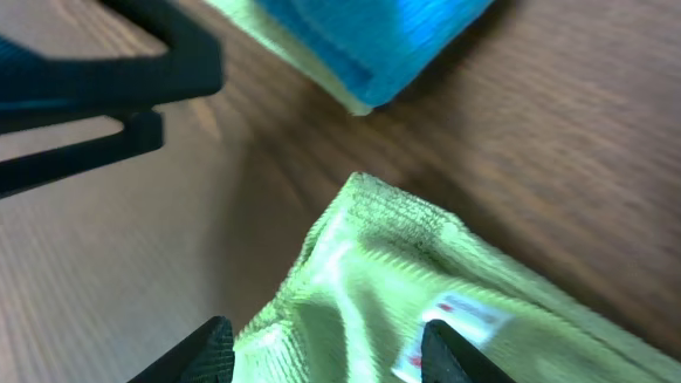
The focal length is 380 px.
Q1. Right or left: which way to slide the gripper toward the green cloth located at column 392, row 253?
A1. right

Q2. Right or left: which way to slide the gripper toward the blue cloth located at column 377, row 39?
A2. right

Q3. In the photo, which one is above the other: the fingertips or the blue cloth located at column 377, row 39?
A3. the blue cloth located at column 377, row 39

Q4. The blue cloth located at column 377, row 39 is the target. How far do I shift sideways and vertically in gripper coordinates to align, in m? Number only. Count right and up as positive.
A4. 0.023, 0.070

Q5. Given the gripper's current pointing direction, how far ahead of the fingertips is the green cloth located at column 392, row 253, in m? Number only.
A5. 0.044

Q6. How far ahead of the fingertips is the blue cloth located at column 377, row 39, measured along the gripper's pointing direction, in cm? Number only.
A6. 11.5

